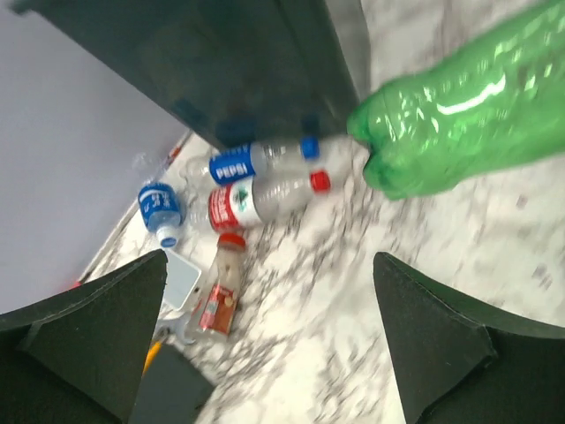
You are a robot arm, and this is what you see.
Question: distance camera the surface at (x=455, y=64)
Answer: 14.5 cm.

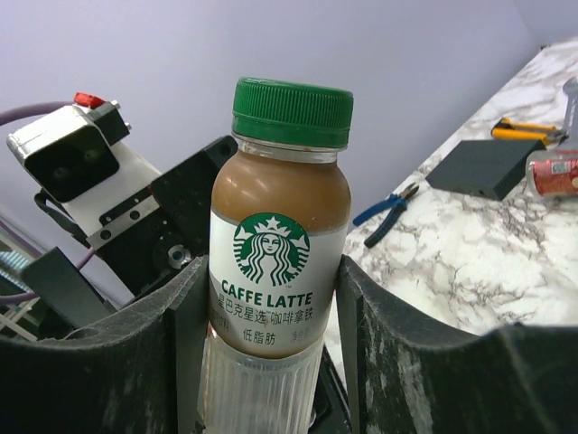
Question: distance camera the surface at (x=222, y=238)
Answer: 11.5 cm.

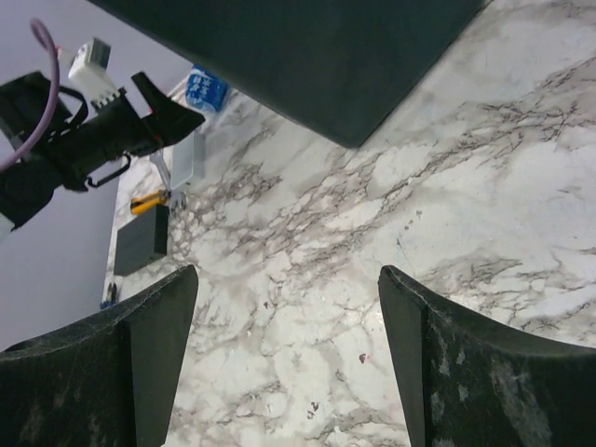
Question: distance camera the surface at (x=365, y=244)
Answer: 39.3 cm.

